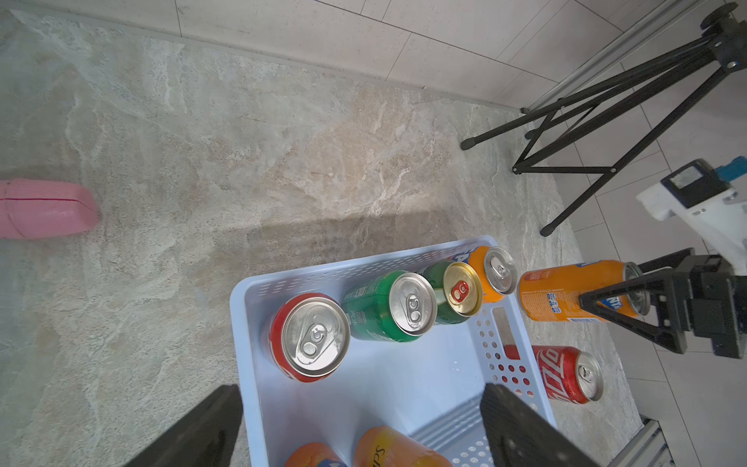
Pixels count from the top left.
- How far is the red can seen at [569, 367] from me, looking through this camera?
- around 12.4 inches
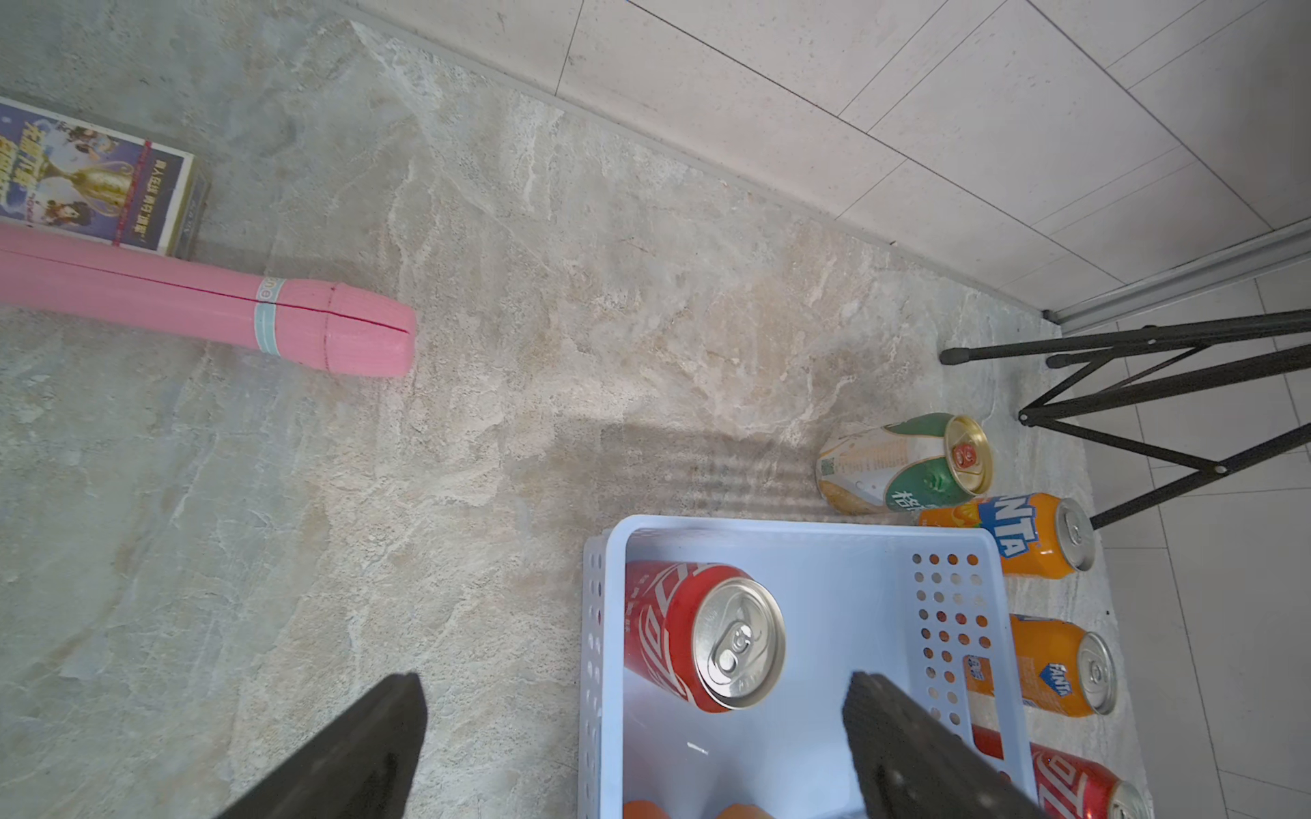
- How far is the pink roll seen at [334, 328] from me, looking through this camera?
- around 9.0 inches
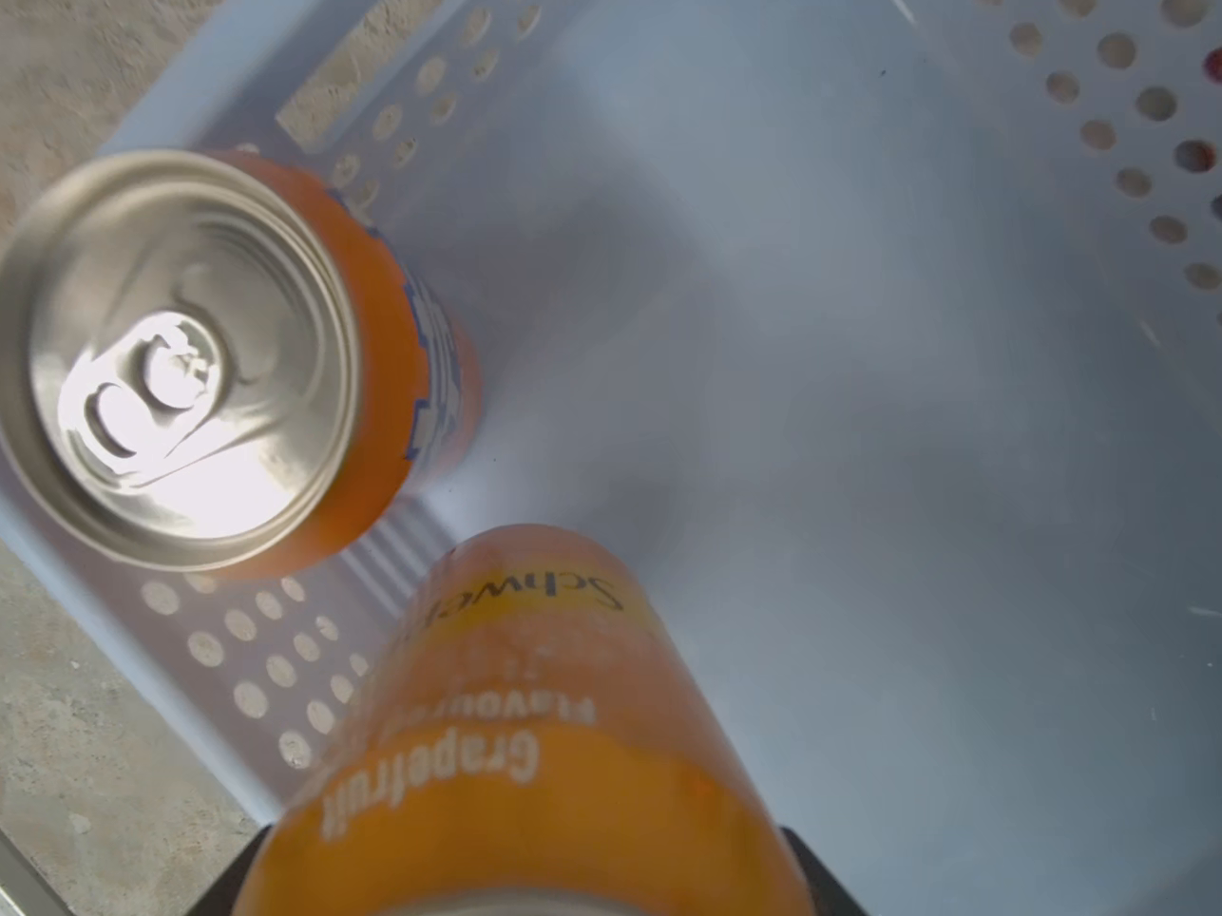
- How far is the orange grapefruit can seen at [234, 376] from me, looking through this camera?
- around 3.6 inches
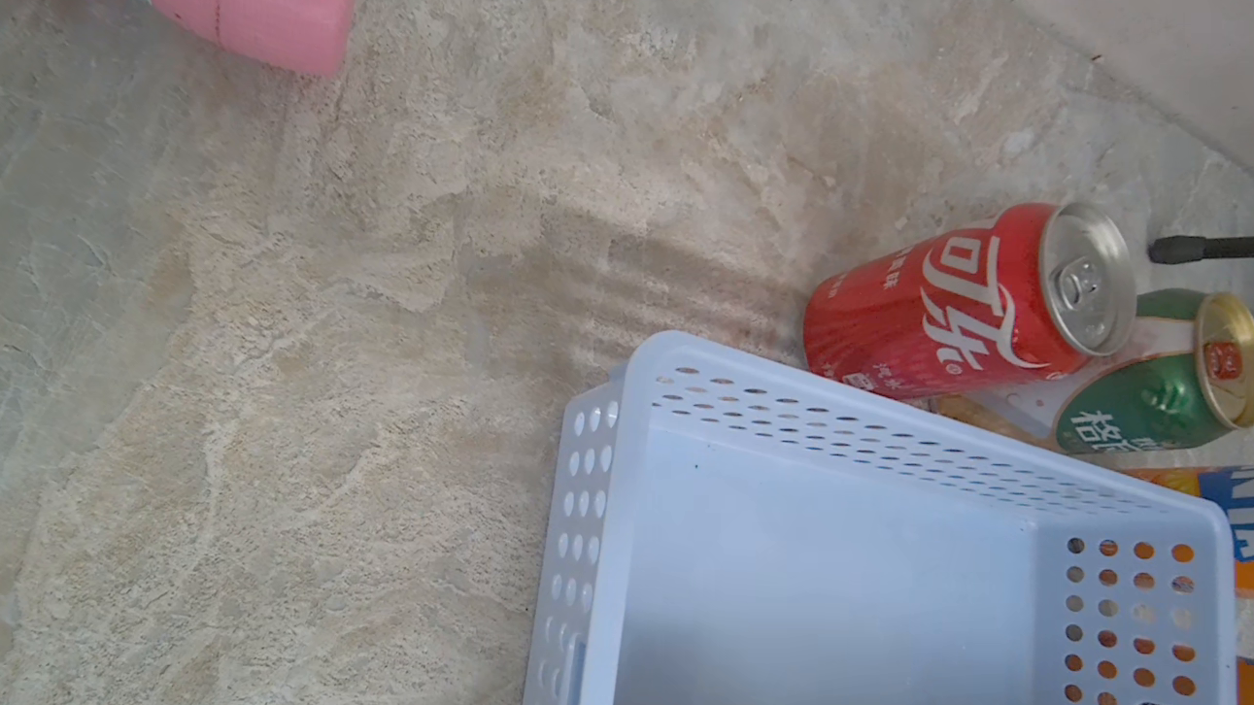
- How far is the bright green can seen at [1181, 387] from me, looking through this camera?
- around 10.1 inches
